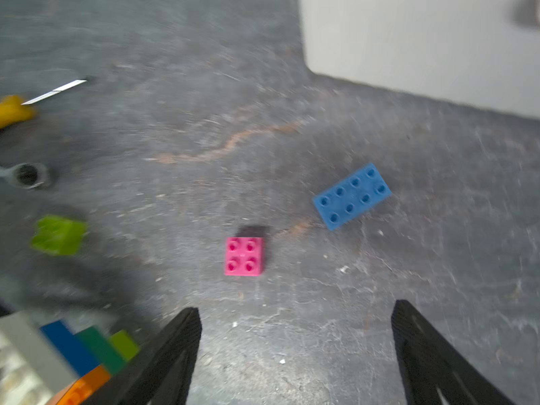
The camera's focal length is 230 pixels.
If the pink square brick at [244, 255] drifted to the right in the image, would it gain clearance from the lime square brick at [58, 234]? yes
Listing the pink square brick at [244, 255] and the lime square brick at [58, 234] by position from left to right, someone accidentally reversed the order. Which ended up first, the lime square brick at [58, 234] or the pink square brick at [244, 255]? the pink square brick
